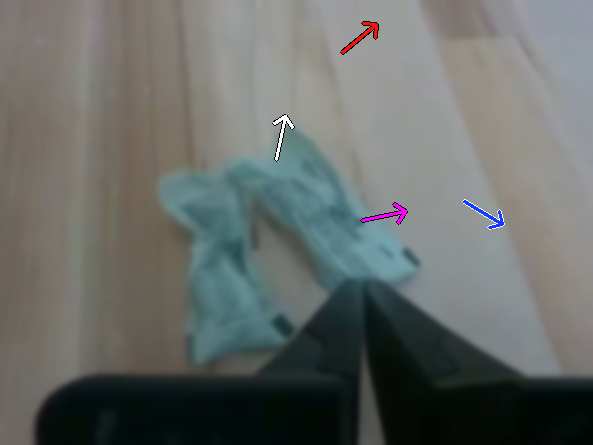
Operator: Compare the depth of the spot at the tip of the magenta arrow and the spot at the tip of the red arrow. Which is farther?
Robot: The spot at the tip of the red arrow, it's more distant.
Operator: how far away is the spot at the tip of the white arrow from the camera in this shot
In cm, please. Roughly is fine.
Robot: Roughly 14 centimeters.
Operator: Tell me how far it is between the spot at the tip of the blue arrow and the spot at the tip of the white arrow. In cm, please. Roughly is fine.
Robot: Around 8 centimeters, point to point.
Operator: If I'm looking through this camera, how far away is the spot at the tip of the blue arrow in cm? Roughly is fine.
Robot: Depth: 13 centimeters.
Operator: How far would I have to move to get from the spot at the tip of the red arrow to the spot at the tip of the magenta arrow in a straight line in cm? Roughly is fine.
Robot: Approximately 9 centimeters.
